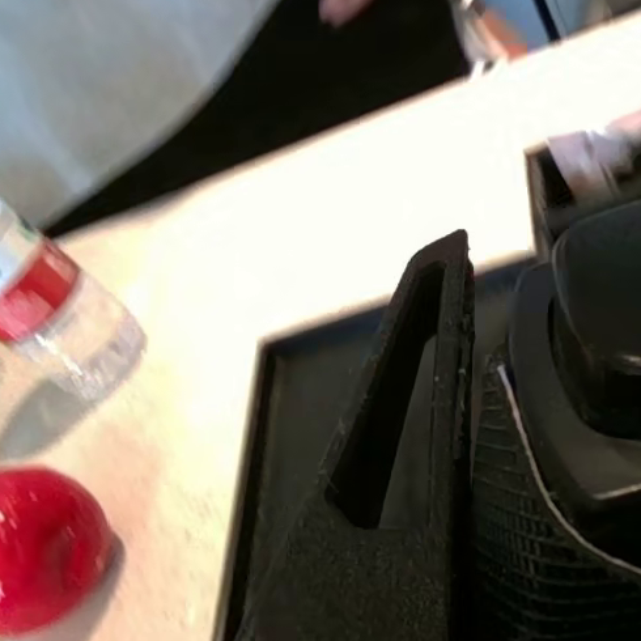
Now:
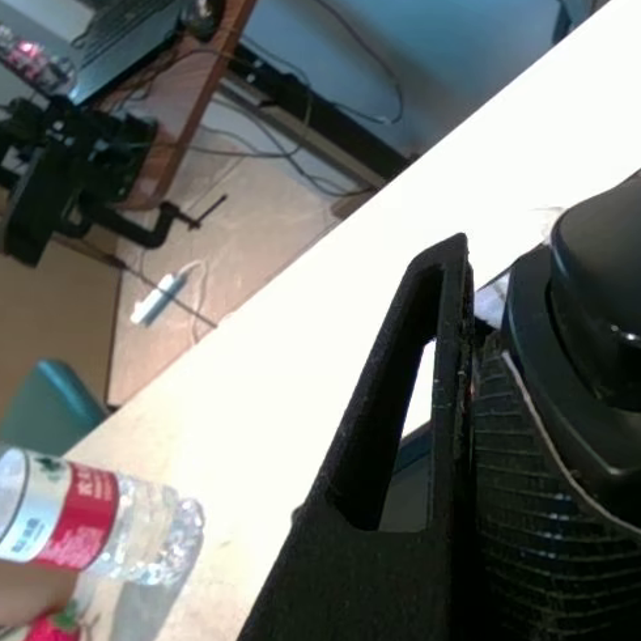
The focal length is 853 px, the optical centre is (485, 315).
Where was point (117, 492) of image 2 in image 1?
[76, 283]
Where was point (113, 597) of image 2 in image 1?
[14, 400]
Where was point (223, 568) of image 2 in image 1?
[153, 392]
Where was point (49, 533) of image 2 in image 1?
[1, 286]
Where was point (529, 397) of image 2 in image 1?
on the gripper
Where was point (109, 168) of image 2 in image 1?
hidden
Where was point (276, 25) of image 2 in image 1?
out of view
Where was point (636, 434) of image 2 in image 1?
on the gripper
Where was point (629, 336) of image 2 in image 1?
on the gripper
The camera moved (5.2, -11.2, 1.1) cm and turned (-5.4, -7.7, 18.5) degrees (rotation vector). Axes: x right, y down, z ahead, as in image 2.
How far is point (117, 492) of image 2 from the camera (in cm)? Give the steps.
Match in image 1: (76, 283)
Lens distortion: small
Without the rotation = (76, 283) rotated by (5.4, 7.7, -18.5) degrees = (205, 314)
Disparity in y = 314 - 492 = -178 px
Pixels from centre = 314 - 315 = -1 px
Depth = (focal length * move down - pixels from centre * move ahead) / disparity = (853 * (-11.2) - (-1) * 1.1) / (-178) = (-9553.6 - (-1.1)) / (-178) = -9552.5 / (-178) = 53.7 cm
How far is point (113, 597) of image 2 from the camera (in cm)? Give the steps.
Match in image 1: (14, 400)
Lens distortion: small
Without the rotation = (14, 400) rotated by (5.4, 7.7, -18.5) degrees = (191, 435)
Disparity in y = 435 - 597 = -162 px
Pixels from centre = 435 - 315 = 120 px
Depth = (focal length * move down - pixels from centre * move ahead) / disparity = (853 * (-11.2) - 120 * 1.1) / (-162) = (-9553.6 - 132) / (-162) = -9685.6 / (-162) = 59.8 cm
